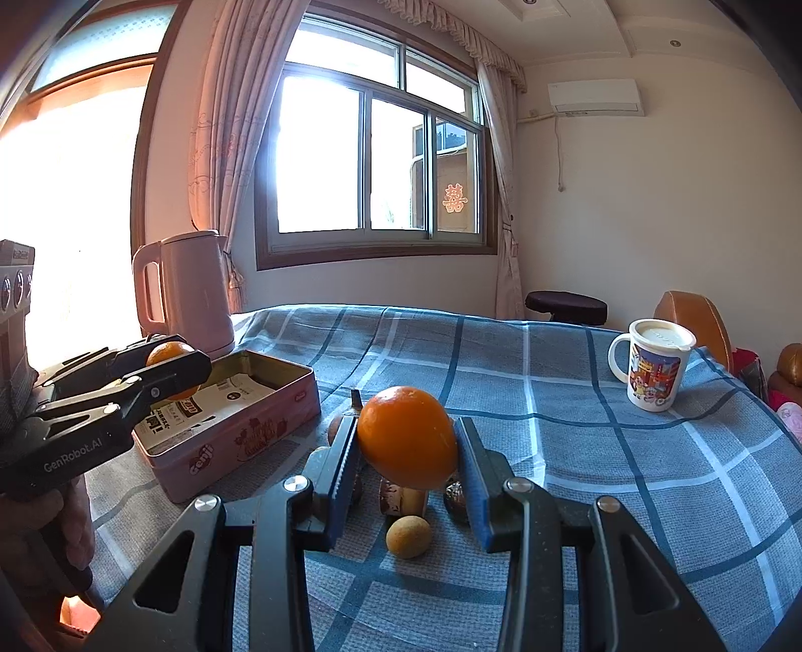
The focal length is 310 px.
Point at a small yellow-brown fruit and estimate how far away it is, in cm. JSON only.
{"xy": [407, 537], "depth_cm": 15.5}
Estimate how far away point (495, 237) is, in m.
2.273
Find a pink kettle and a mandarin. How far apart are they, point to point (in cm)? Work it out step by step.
Pink kettle: at (193, 295), depth: about 43.8 cm
Mandarin: at (405, 431), depth: about 10.0 cm
Offset in the image plane: about 38.3 cm
Depth offset = 43.8 - 10.0 = 33.8 cm
Distance = sqrt(offset in the image plane^2 + depth offset^2) = sqrt(38.3^2 + 33.8^2) = 51.1 cm
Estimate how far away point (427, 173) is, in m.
1.757
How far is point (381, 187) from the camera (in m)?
1.602
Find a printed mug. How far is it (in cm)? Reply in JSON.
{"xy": [661, 345], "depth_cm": 26.3}
